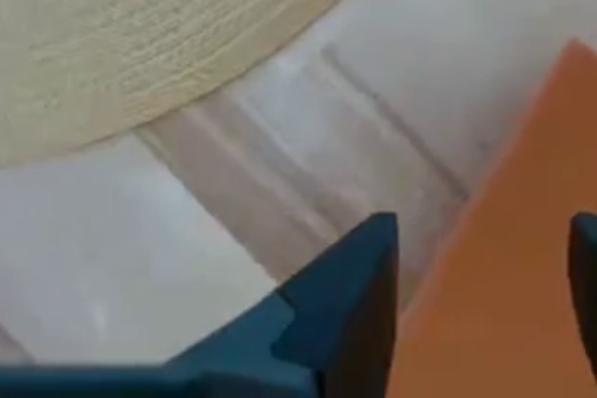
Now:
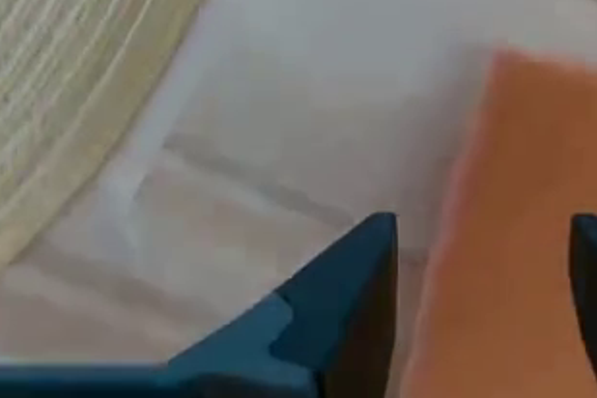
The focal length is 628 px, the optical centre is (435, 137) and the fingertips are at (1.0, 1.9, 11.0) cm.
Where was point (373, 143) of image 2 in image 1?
[462, 97]
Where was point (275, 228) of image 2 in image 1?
[377, 137]
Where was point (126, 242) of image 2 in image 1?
[276, 111]
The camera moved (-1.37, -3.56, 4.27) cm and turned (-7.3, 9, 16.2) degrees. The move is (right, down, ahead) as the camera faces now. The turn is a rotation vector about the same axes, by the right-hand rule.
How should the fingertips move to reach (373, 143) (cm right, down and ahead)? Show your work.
In image 1: (462, 97)
Lens distortion: small
With the camera's turn undone = (462, 97) rotated by (7.3, -9, -16.2) degrees = (340, 24)
Shift in y = 24 - 143 = -119 px
Pixels from centre = 24 - 137 = -113 px
Depth = (focal length × move down - pixels from centre × move ahead) / shift = (628 × (-3.56) - (-113) × 4.27) / (-119) = (-2235.68 - (-482.51)) / (-119) = -1753.17 / (-119) = 14.7 cm
Right of the camera = (x - centre x) × depth / focal length = (373 - 435) × 14.7 / 628 = -1.5 cm
Down from the camera = (y - centre y) × depth / focal length = (143 - 137) × 14.7 / 628 = 0.1 cm
Offset = (right, down, depth) - fingertips = (-1.5, 0.1, 14.7) - (1.0, 1.9, 11.0) = (-2.5, -1.8, 3.7) cm
Between the fingers? no
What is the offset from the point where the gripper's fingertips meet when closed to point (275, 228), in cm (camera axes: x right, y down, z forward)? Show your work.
In image 1: (377, 137)
Lens distortion: small
With the camera's turn undone = (377, 137) rotated by (7.3, -9, -16.2) degrees = (267, 87)
Shift in y = 87 - 228 = -141 px
Pixels from centre = 87 - 137 = -50 px
Depth = (focal length × move down - pixels from centre × move ahead) / shift = (628 × (-3.56) - (-50) × 4.27) / (-141) = (-2235.68 - (-213.5)) / (-141) = -2022.18 / (-141) = 14.3 cm
Right of the camera = (x - centre x) × depth / focal length = (275 - 435) × 14.3 / 628 = -3.6 cm
Down from the camera = (y - centre y) × depth / focal length = (228 - 137) × 14.3 / 628 = 2.1 cm
Offset = (right, down, depth) - fingertips = (-3.6, 2.1, 14.3) - (1.0, 1.9, 11.0) = (-4.6, 0.2, 3.3) cm
Between the fingers? no
